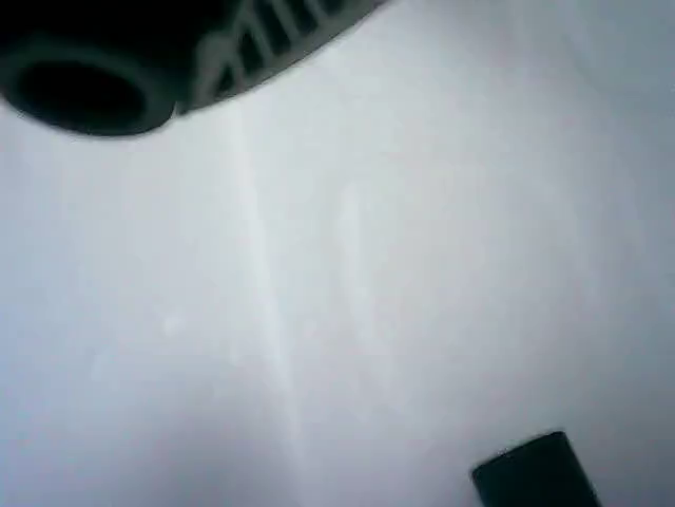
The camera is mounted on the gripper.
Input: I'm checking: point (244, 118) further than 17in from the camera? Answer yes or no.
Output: No.
